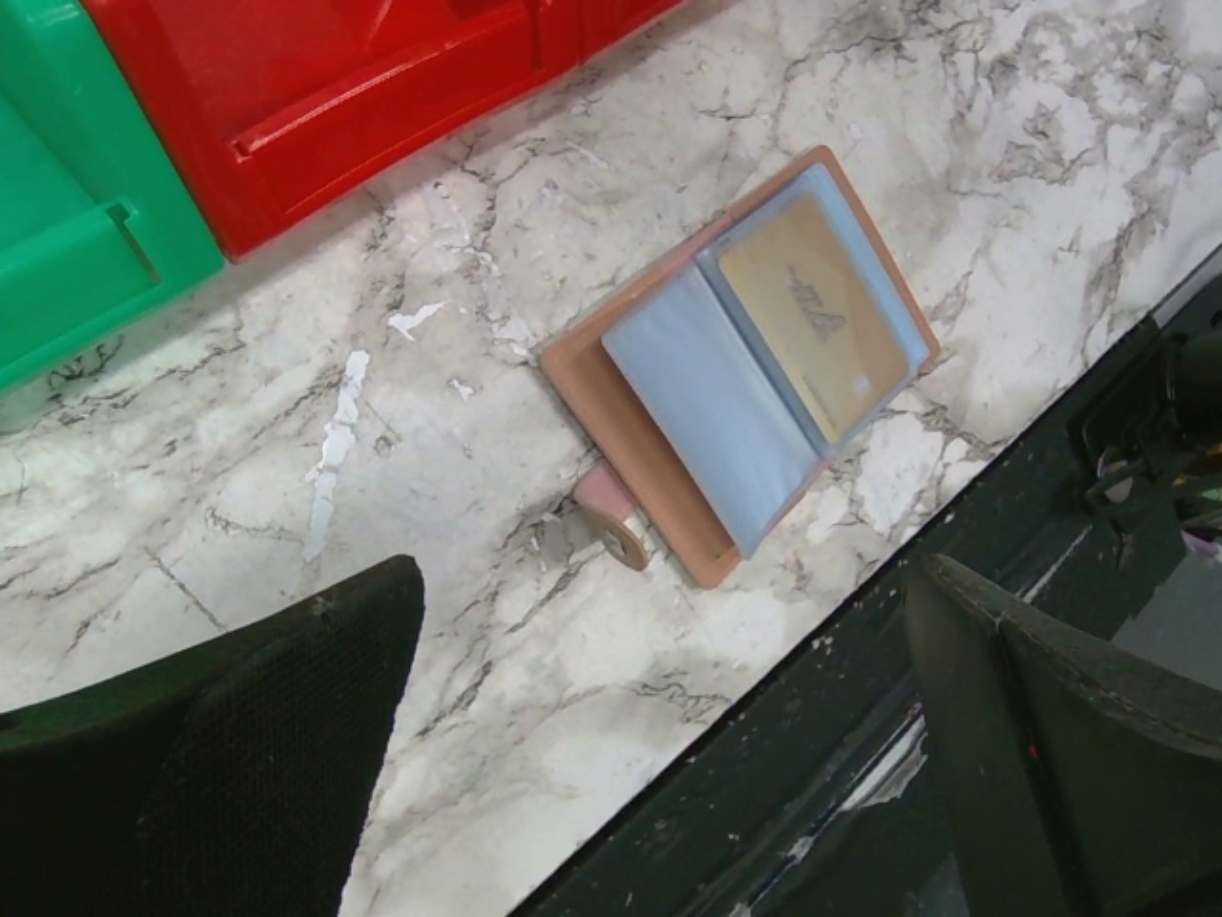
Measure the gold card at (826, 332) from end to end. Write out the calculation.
Real size: about 8.6 cm
Edges: (762, 225), (872, 408)
Apparent size = sqrt((872 - 762)^2 + (408 - 225)^2) = 214 px
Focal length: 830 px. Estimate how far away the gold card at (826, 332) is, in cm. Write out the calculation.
Distance from the camera = focal length * real size / apparent size = 830 * 8.6 / 214 = 33.4 cm
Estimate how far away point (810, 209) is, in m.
0.326
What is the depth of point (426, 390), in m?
0.257
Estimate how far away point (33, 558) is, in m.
0.204
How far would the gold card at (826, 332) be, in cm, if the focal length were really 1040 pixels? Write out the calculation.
Distance from the camera = focal length * real size / apparent size = 1040 * 8.6 / 214 = 41.8 cm
